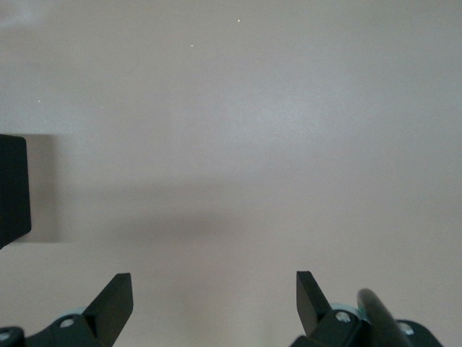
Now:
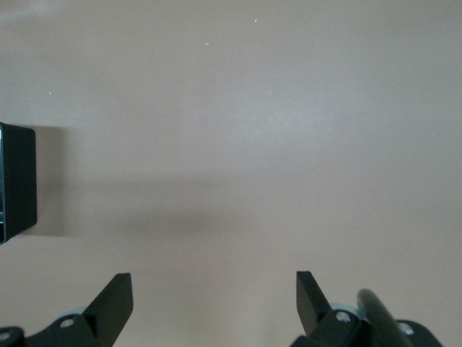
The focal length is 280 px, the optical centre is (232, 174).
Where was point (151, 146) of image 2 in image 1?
[140, 149]
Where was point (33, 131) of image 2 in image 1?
[24, 139]
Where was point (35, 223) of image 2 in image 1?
[30, 230]
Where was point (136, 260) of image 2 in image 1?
[131, 263]
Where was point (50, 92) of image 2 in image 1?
[38, 100]
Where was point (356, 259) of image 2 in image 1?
[350, 253]
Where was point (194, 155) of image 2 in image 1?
[184, 156]
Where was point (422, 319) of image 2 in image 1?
[418, 310]
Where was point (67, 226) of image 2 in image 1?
[61, 232]
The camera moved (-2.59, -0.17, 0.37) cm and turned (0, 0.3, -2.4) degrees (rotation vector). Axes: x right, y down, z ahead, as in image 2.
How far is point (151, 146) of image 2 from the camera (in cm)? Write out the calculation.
Same point in image 1: (140, 149)
Lens distortion: small
Without the rotation = (140, 149) rotated by (0, -0.3, 2.4) degrees = (140, 145)
Parallax in x = 140 - 151 = -11 px
Pixels from centre = 140 - 232 = -92 px
Depth = (focal length * move right - pixels from centre * move ahead) / parallax = (280 * (-2.59) - (-92) * 0.37) / (-11) = (-725.2 - (-34.04)) / (-11) = -691.16 / (-11) = 62.8 cm
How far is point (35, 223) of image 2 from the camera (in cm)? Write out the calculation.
Same point in image 1: (30, 230)
Lens distortion: small
Without the rotation = (30, 230) rotated by (0, -0.3, 2.4) degrees = (26, 222)
Parallax in x = 26 - 35 = -9 px, too small to triangulate
Depth by eye ~ 64.0 cm
